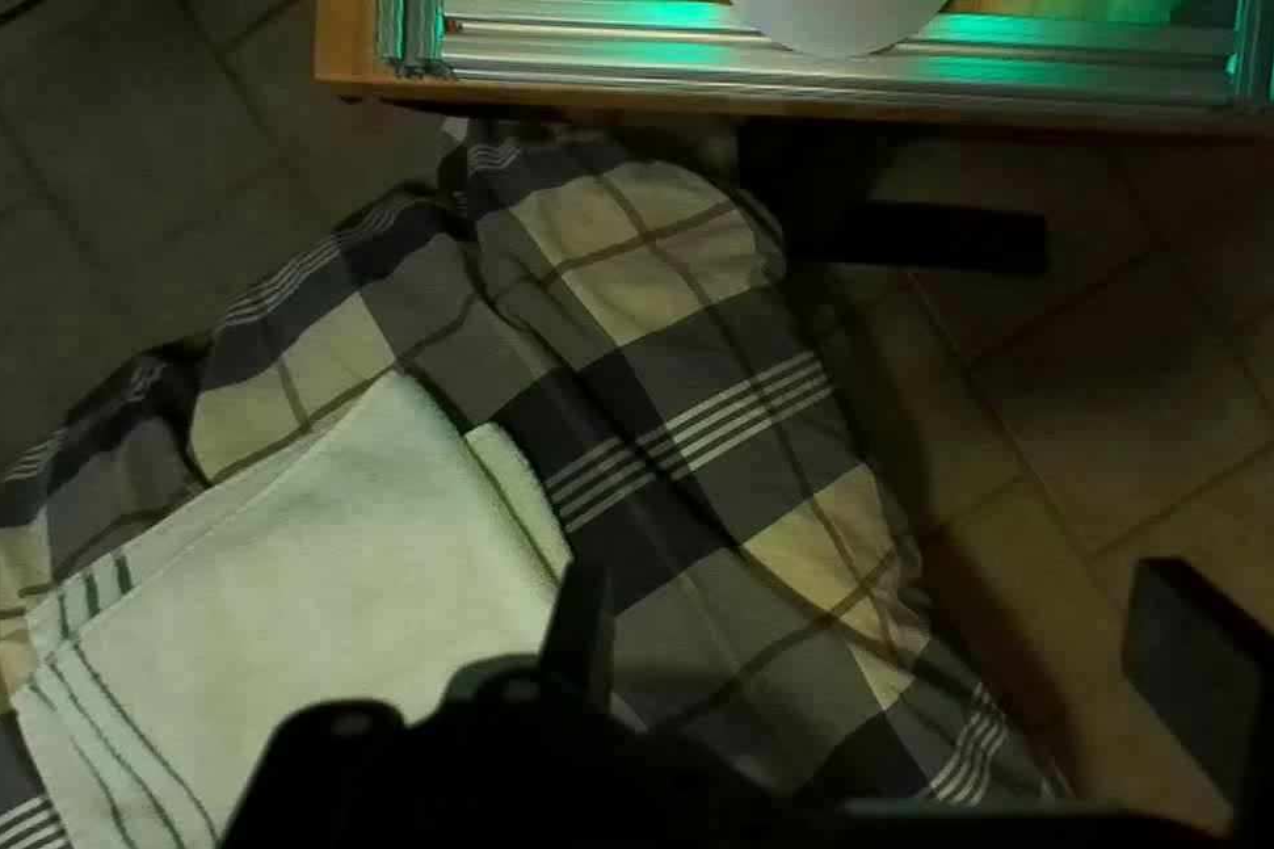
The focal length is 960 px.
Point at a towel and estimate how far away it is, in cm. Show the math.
Pixel: (352, 572)
Endpoints: (48, 793), (522, 459)
Size in pixels = sqrt((522 - 48)^2 + (793 - 459)^2) = 580 px
Real size: about 39.0 cm
Distance = focal length * real size / size in pixels = 960 * 39.0 / 580 = 64.6 cm
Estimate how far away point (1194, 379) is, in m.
1.336
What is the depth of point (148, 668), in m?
0.625
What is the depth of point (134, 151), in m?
1.402
